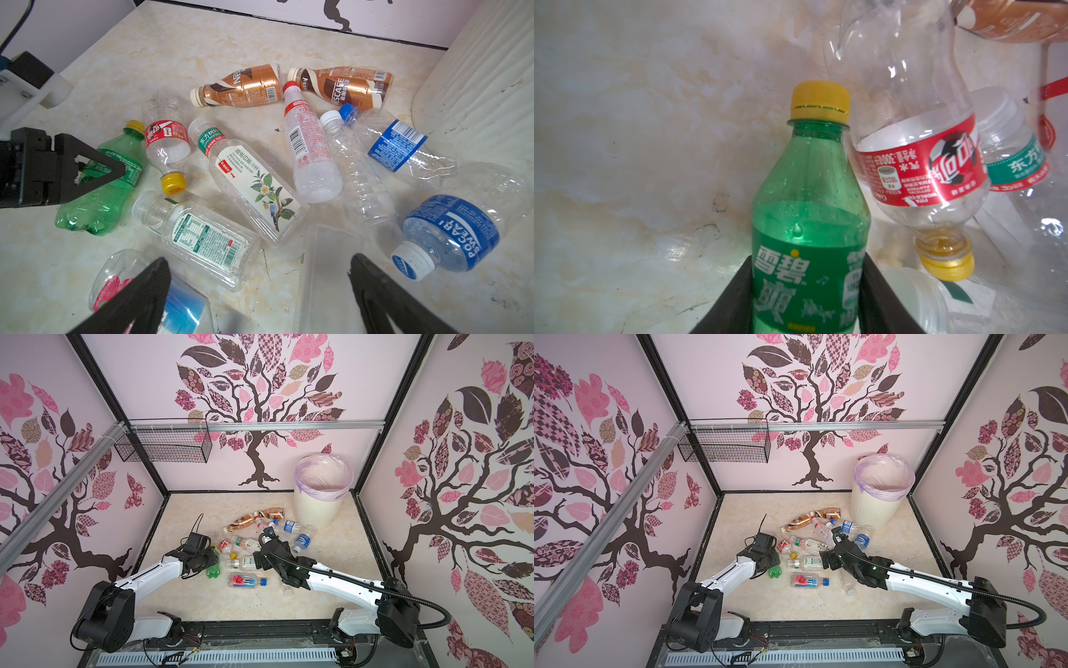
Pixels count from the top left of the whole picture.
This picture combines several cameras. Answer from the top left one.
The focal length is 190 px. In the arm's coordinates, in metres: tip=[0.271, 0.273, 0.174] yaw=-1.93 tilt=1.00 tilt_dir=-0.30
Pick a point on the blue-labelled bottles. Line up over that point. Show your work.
Blue-labelled bottles: pixel (450, 231)
Where the gripper would land: (269, 271)
Error right in the image ≈ 0.180 m
Error up in the image ≈ 0.029 m
Image right, in the arm's axes = (cos(yaw), sin(yaw)) = (cos(-1.93), sin(-1.93)) = (-0.352, -0.936)
Image up, in the arm's axes = (-sin(yaw), cos(yaw)) = (0.936, -0.352)
Move = error right · image right + error up · image up = 0.180 · (-0.352, -0.936) + 0.029 · (0.936, -0.352) = (-0.036, -0.179) m
Goal = tip + move = (0.271, 0.273) + (-0.036, -0.179) = (0.235, 0.094) m
Length of the move = √((-0.036)² + (-0.179)²) = 0.183 m
Lined up before the move (within 0.02 m)? 0.183 ≥ 0.02, so no
